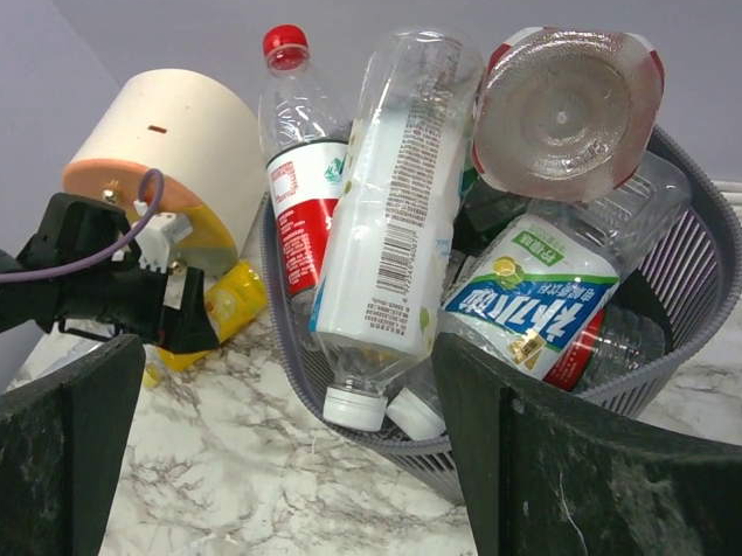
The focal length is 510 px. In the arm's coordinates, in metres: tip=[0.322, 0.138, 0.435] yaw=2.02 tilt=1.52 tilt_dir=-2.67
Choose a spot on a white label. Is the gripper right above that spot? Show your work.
White label: at (540, 284)
Going straight down, the gripper lands at: (461, 550)
Gap right in the picture ~ 0.089 m
Gap up in the picture ~ 0.072 m
Picture right, in the arm's axes = (cos(yaw), sin(yaw)) = (cos(2.02), sin(2.02)) = (-0.434, 0.901)
Picture up, in the arm's axes = (-sin(yaw), cos(yaw)) = (-0.901, -0.434)
Move = gap right * picture right + gap up * picture up = 0.089 * (-0.434, 0.901) + 0.072 * (-0.901, -0.434) = (-0.103, 0.049) m
New position = tip + move = (0.322, 0.138) + (-0.103, 0.049) = (0.219, 0.187) m
Length of the move = sqrt((-0.103)**2 + 0.049**2) = 0.114 m
Lined up (within 0.02 m)? 0.114 >= 0.02, so no
